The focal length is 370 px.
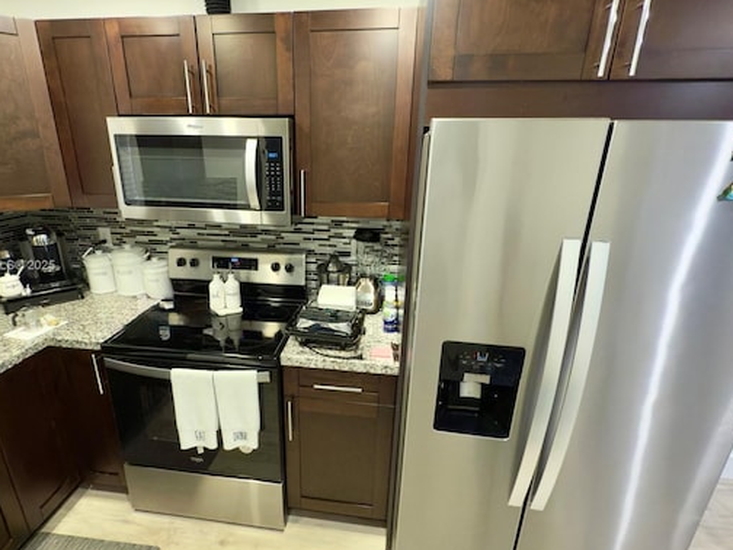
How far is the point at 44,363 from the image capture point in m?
1.48

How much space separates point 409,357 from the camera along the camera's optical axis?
4.13 feet

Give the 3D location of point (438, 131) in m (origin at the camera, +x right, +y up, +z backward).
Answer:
(0.17, 0.36, -0.95)

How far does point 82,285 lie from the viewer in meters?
1.92

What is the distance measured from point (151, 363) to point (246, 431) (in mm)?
468

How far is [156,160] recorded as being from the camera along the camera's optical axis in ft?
4.88

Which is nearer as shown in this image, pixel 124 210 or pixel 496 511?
pixel 496 511

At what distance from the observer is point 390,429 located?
61.0 inches

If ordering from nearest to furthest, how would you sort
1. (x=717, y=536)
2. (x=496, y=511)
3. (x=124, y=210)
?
(x=496, y=511), (x=124, y=210), (x=717, y=536)

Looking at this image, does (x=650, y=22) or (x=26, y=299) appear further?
(x=26, y=299)

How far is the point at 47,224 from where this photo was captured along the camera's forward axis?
2008mm

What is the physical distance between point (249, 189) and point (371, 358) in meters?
0.82

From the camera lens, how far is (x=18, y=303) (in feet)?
5.33

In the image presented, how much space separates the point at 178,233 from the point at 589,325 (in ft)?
6.36

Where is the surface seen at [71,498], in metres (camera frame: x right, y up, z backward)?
(-1.50, -1.13, -1.78)

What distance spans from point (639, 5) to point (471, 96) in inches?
19.5

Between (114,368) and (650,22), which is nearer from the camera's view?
(650,22)

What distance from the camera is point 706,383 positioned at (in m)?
1.15

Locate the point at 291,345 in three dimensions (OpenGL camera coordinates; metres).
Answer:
(-0.32, -0.29, -1.52)

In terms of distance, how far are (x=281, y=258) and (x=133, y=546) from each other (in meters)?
1.46

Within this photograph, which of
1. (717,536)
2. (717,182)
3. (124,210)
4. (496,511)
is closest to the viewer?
(717,182)

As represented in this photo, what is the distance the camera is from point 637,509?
1.29 meters

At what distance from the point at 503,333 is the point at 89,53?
1.92 metres
